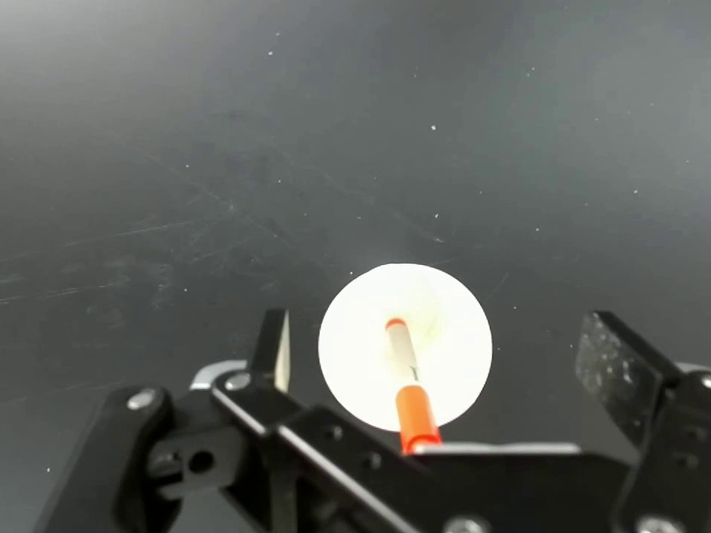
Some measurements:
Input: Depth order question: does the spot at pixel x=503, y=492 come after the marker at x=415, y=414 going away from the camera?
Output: no
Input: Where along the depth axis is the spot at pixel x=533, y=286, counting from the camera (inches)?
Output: The camera is 15.3 in from the spot at pixel x=533, y=286.
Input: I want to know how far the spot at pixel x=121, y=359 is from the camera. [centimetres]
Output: The spot at pixel x=121, y=359 sits about 39.7 cm away.
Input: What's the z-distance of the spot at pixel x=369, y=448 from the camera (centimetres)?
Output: Roughly 8.8 cm from the viewpoint.
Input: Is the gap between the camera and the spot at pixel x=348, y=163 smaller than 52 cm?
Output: yes
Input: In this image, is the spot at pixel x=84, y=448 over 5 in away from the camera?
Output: no
